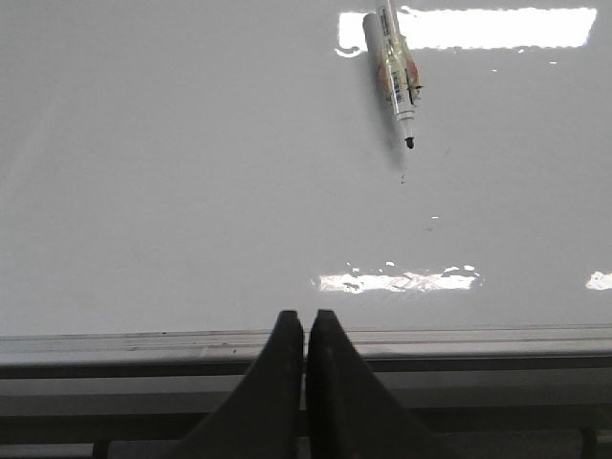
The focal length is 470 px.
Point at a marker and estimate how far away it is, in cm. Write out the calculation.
Location: (398, 74)
Edge pixels: (378, 81), (416, 68)
Span in pixels = √((416 - 378)² + (81 - 68)²) = 40 px
True span ≈ 2.9 cm
Depth = focal length × true span / span in pixels = 470 × 2.9 / 40 = 34.1 cm
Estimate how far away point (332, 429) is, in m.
0.070
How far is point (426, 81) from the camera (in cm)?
36.6
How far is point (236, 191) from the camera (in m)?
0.340
